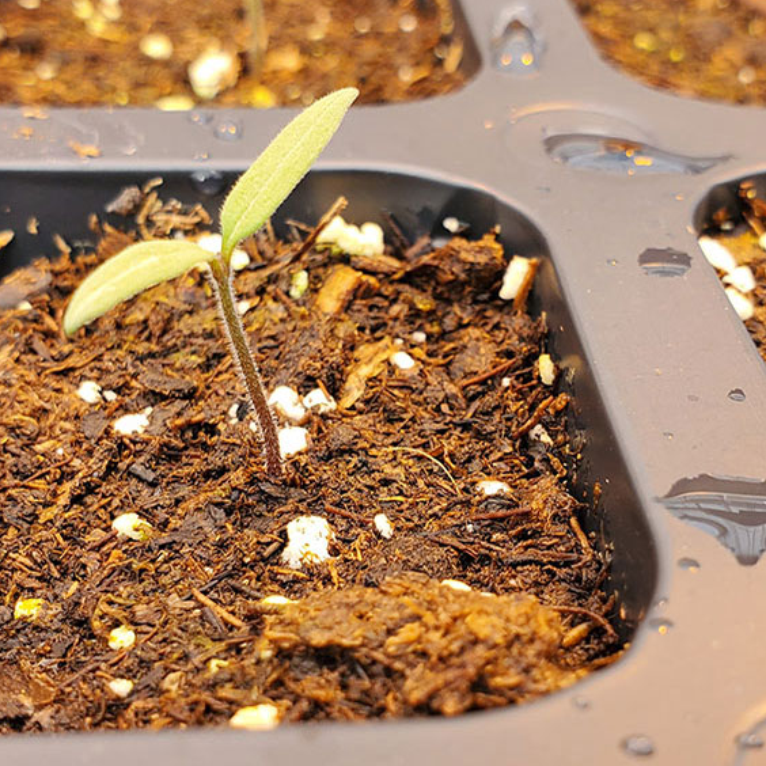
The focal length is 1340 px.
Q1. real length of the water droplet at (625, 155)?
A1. It measures roughly 1.4 centimeters.

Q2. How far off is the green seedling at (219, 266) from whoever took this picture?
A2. The depth is 7.2 centimeters.

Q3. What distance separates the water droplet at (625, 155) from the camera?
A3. The water droplet at (625, 155) sits about 10.0 centimeters away.

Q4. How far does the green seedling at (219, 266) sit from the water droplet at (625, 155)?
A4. Around 4.0 centimeters, point to point.

